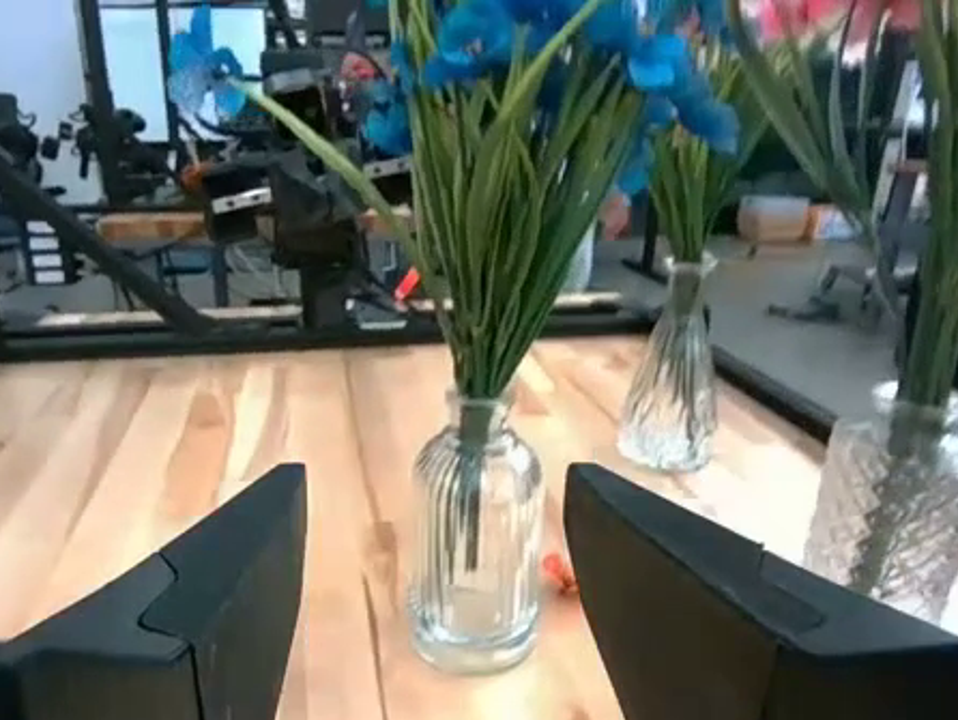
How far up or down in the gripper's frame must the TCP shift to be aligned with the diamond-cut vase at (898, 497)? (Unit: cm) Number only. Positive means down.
8.1
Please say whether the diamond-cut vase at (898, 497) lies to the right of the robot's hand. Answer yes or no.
yes
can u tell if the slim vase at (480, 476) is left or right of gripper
right
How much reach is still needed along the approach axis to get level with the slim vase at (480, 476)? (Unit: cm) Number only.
17.3
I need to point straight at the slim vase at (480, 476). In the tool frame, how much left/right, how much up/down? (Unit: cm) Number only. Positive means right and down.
2.9, 8.8
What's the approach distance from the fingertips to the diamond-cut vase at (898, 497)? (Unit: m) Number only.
0.142
